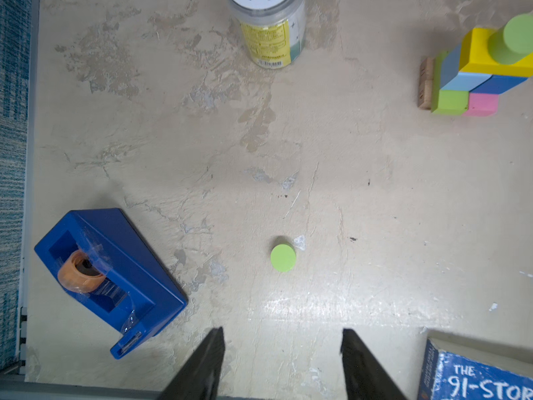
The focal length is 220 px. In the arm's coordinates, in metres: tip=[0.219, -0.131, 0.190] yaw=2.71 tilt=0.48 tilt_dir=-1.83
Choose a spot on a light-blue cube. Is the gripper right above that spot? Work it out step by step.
Light-blue cube: at (454, 79)
Where the gripper would land: (293, 238)
Offset right in the picture ≈ 0.159 m
Offset up in the picture ≈ 0.156 m
Picture right, in the arm's axes = (cos(yaw), sin(yaw)) = (cos(2.71), sin(2.71)) = (-0.908, 0.418)
Picture up, in the arm's axes = (-sin(yaw), cos(yaw)) = (-0.418, -0.908)
Move = offset right · picture right + offset up · picture up = 0.159 · (-0.908, 0.418) + 0.156 · (-0.418, -0.908) = (-0.210, -0.075) m
Target = tip + move = (0.219, -0.131) + (-0.210, -0.075) = (0.009, -0.206) m
Length of the move = √((-0.210)² + (-0.075)²) = 0.223 m
Lined up (within 0.02 m)? 0.223 ≥ 0.02, so no
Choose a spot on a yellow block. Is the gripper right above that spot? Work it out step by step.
Yellow block: at (476, 60)
Where the gripper would land: (293, 238)
Offset right in the picture ≈ 0.163 m
Offset up in the picture ≈ 0.160 m
Picture right, in the arm's axes = (cos(yaw), sin(yaw)) = (cos(2.71), sin(2.71)) = (-0.908, 0.418)
Picture up, in the arm's axes = (-sin(yaw), cos(yaw)) = (-0.418, -0.908)
Move = offset right · picture right + offset up · picture up = 0.163 · (-0.908, 0.418) + 0.160 · (-0.418, -0.908) = (-0.215, -0.077) m
Target = tip + move = (0.219, -0.131) + (-0.215, -0.077) = (0.004, -0.208) m
Length of the move = √((-0.215)² + (-0.077)²) = 0.228 m
Lined up (within 0.02 m)? 0.228 ≥ 0.02, so no
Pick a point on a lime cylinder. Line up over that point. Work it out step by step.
Lime cylinder: at (520, 36)
Where the gripper would land: (293, 238)
Offset right in the picture ≈ 0.184 m
Offset up in the picture ≈ 0.167 m
Picture right, in the arm's axes = (cos(yaw), sin(yaw)) = (cos(2.71), sin(2.71)) = (-0.908, 0.418)
Picture up, in the arm's axes = (-sin(yaw), cos(yaw)) = (-0.418, -0.908)
Move = offset right · picture right + offset up · picture up = 0.184 · (-0.908, 0.418) + 0.167 · (-0.418, -0.908) = (-0.237, -0.075) m
Target = tip + move = (0.219, -0.131) + (-0.237, -0.075) = (-0.018, -0.206) m
Length of the move = √((-0.237)² + (-0.075)²) = 0.249 m
Lined up before the move (within 0.02 m)? 0.249 ≥ 0.02, so no
